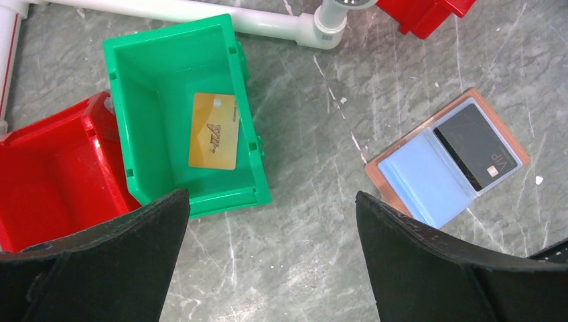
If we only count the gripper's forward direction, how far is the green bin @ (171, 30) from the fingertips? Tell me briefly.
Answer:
Still 17 cm.
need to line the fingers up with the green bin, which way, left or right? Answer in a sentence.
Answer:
I'd say left.
